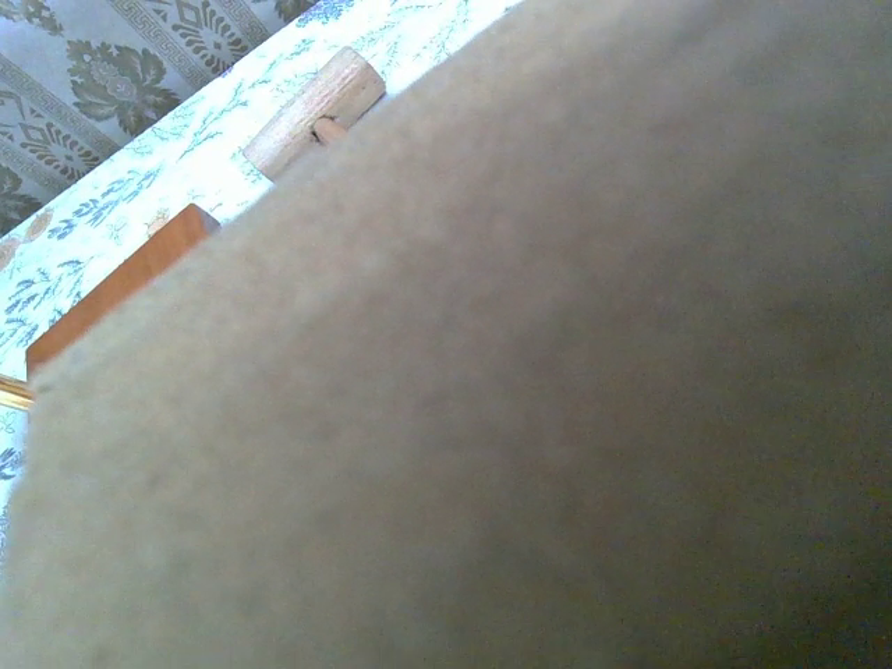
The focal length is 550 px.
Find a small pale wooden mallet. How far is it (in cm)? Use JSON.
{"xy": [344, 89], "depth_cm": 25.1}
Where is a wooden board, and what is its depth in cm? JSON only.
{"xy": [193, 223], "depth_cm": 26.4}
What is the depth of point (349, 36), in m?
0.311
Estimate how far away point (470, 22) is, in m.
0.267
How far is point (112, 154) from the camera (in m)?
0.402
